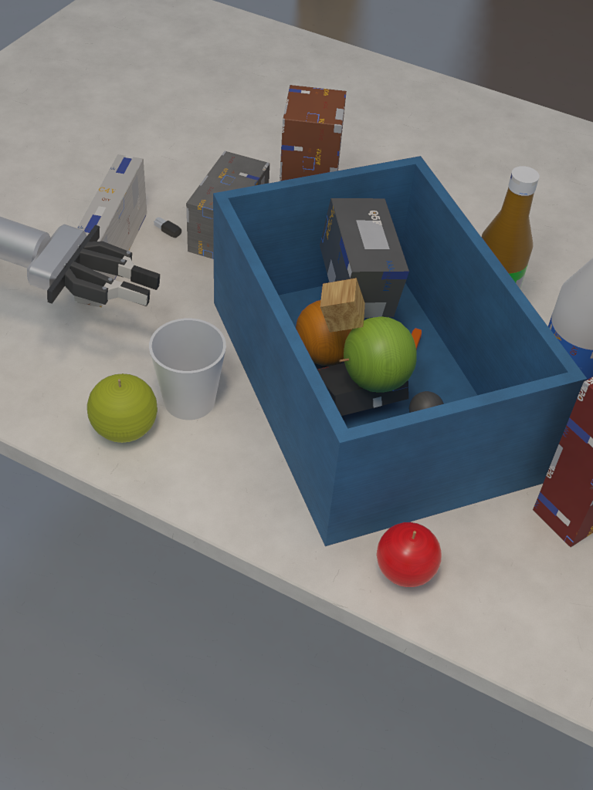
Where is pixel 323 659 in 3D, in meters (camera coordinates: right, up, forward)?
(0.044, -0.426, 1.627)

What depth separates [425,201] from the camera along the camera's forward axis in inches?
47.24

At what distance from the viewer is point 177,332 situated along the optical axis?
3.687 feet

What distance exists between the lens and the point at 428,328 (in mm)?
1256

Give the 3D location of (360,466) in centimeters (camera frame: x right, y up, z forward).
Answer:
(6.0, -6.7, 95.1)

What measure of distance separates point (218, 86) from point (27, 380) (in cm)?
66.5

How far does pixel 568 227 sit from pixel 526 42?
1.786 m

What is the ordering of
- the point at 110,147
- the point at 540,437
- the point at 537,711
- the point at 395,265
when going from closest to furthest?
the point at 537,711, the point at 540,437, the point at 395,265, the point at 110,147

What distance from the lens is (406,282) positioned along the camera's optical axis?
4.285 feet

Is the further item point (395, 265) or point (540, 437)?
point (395, 265)

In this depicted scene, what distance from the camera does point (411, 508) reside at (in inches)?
41.13

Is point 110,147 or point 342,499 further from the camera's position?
point 110,147

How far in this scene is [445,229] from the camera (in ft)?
3.822

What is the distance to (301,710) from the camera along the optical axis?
156.7 centimetres

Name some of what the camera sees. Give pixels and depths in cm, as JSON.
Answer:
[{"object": "box", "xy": [365, 252], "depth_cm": 111.5}, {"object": "cup", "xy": [188, 355], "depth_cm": 114.8}]

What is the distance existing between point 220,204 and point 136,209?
0.758 ft

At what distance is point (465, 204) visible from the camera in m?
1.432

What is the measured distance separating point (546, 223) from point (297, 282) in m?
0.387
